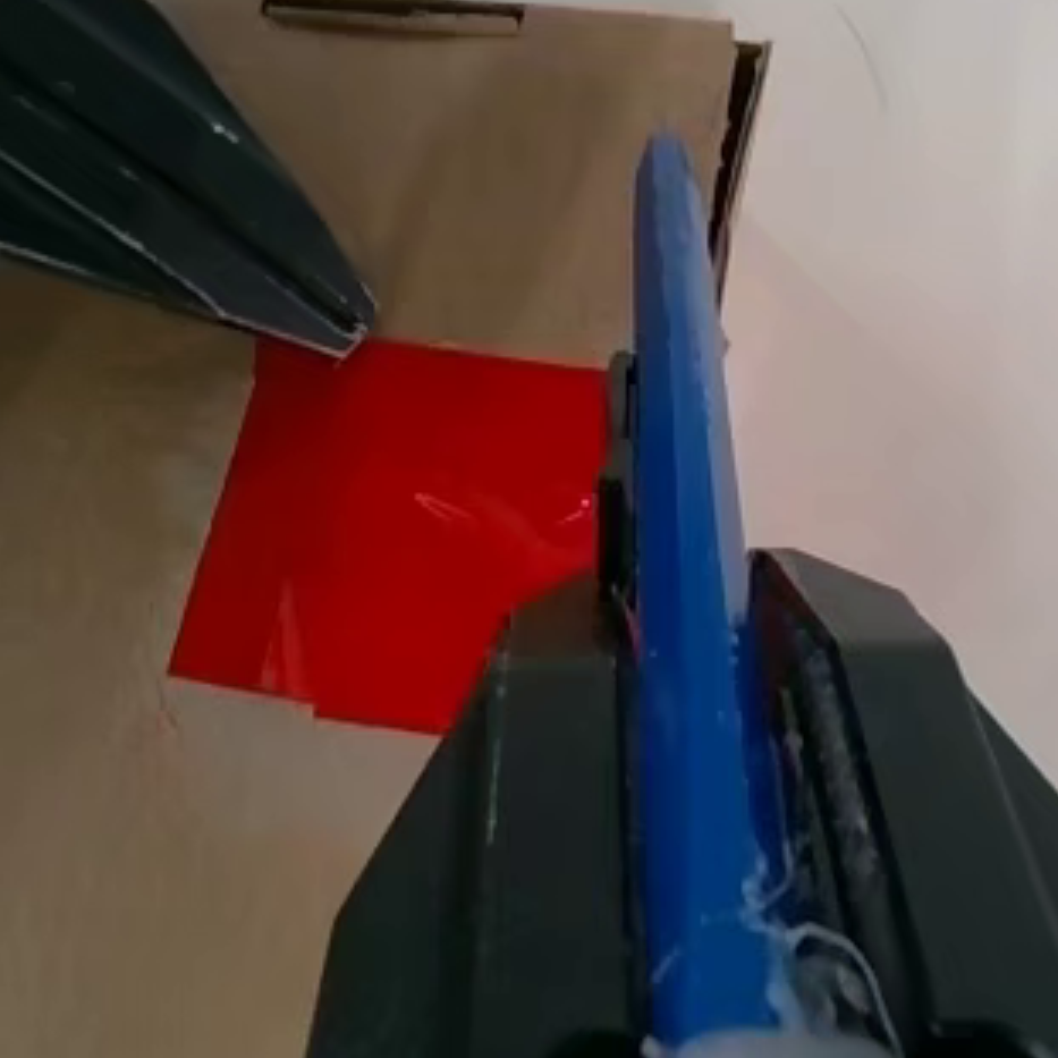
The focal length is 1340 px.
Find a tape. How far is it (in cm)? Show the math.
Position in the image: (396, 529)
Edge pixels: (367, 722), (418, 345)
Size in pixels = √((418 − 367)² + (722 − 345)²) = 380 px
Real size ≈ 4.5 cm
Distance = focal length × real size ÷ size in pixels = 1340 × 4.5 ÷ 380 = 15.9 cm
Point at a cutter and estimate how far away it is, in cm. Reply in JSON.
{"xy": [685, 443], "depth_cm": 9.0}
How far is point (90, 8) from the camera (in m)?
0.143
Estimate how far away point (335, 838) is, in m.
0.149
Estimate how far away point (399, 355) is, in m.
0.160
